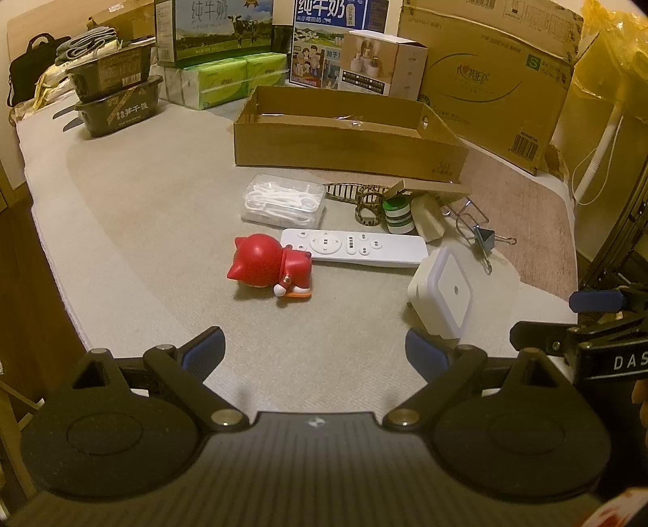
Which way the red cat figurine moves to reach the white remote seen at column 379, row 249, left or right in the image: right.
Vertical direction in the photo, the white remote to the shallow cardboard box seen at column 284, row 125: up.
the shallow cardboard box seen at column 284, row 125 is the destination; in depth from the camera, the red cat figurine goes farther
